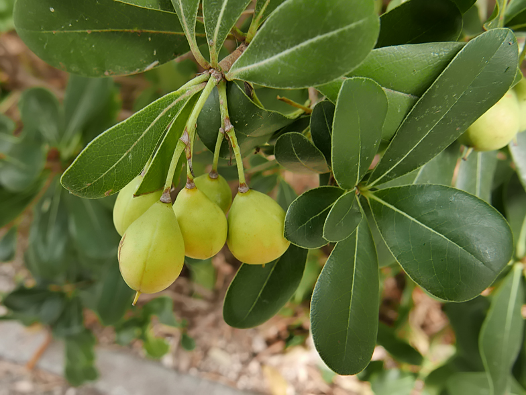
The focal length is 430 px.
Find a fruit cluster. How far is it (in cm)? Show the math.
Position in the image: (192, 230)
Endpoints: (121, 240), (284, 217)
Size in the image = √((284 - 121)² + (240 - 217)²) = 165 px
True size ≈ 3.3 cm
Distance from the camera = focal length × true size / size in the image = 430 × 3.3 / 165 = 8.6 cm
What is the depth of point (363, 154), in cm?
9.2
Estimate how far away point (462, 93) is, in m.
0.091
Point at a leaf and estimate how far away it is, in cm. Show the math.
Position in the image: (451, 103)
Endpoints: (372, 185), (513, 35)
Size in the image = √((513 - 372)² + (185 - 35)²) = 206 px
True size ≈ 4.3 cm
Distance from the camera = focal length × true size / size in the image = 430 × 4.3 / 206 = 9.0 cm
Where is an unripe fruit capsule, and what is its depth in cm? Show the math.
Position in the image: (256, 228)
Endpoints: (249, 189), (261, 264)
Size in the image = √((261 - 249)² + (264 - 189)²) = 76 px
True size ≈ 1.5 cm
Distance from the camera = focal length × true size / size in the image = 430 × 1.5 / 76 = 8.5 cm
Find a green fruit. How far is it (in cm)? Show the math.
Position in the image: (152, 250)
Endpoints: (137, 295), (163, 203)
Size in the image = √((163 - 137)² + (295 - 203)²) = 96 px
True size ≈ 1.8 cm
Distance from the camera = focal length × true size / size in the image = 430 × 1.8 / 96 = 8.1 cm
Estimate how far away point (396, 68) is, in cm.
8.9
